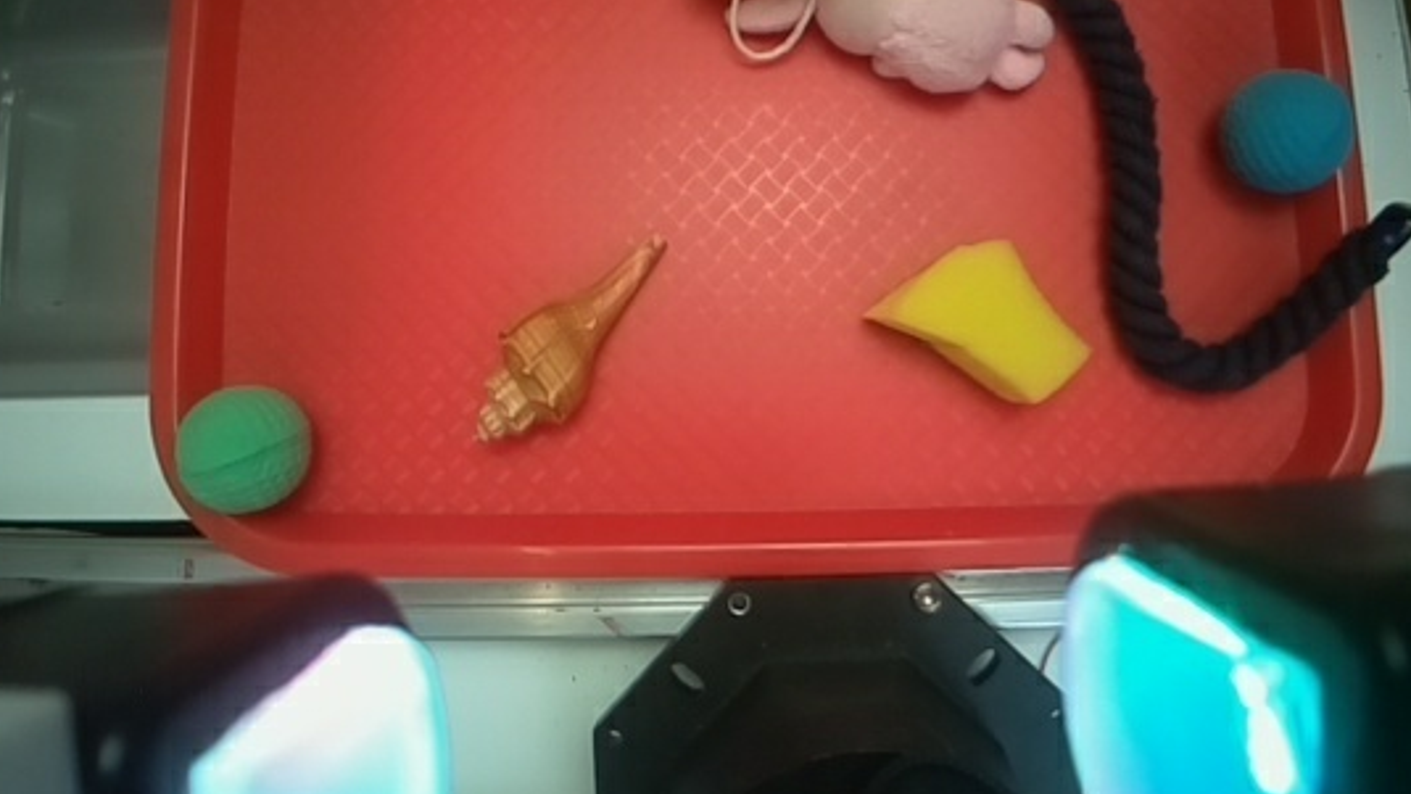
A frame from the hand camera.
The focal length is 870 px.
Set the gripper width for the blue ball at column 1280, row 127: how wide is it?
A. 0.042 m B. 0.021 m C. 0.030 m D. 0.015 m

A

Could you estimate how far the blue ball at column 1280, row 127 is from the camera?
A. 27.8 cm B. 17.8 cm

A

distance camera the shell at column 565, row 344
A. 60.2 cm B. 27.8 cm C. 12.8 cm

B

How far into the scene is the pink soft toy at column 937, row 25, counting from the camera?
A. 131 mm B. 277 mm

B

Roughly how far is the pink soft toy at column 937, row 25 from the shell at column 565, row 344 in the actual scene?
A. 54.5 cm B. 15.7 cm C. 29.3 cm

B

